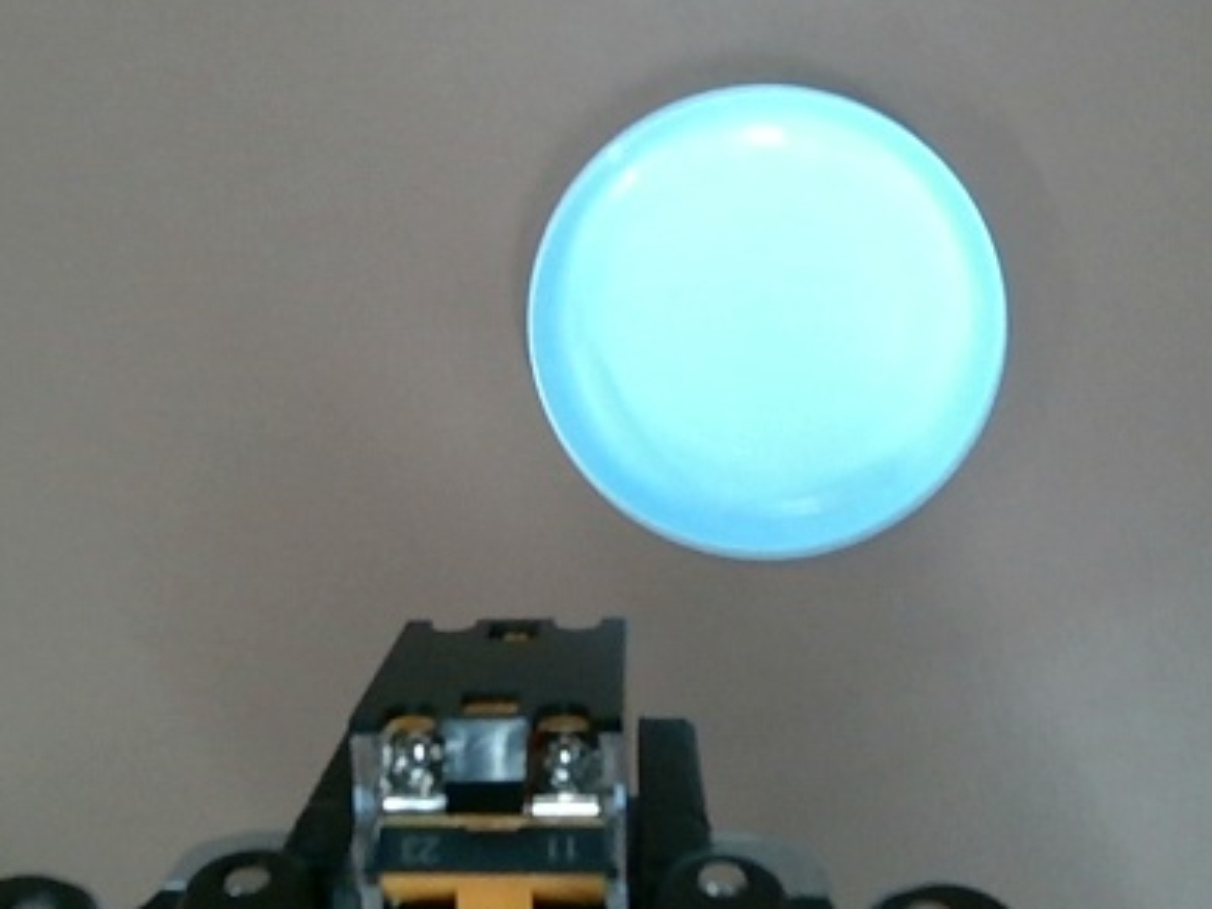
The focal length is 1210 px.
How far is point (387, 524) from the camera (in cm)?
52.1
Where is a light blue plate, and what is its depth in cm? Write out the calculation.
Location: (764, 297)
Edge pixels: (598, 154), (933, 489)
Apparent size = sqrt((933 - 598)^2 + (489 - 154)^2) = 474 px
Real size: about 18.7 cm
Depth = focal length * real size / apparent size = 1210 * 18.7 / 474 = 47.7 cm
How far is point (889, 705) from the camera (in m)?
0.512
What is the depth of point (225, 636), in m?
0.537
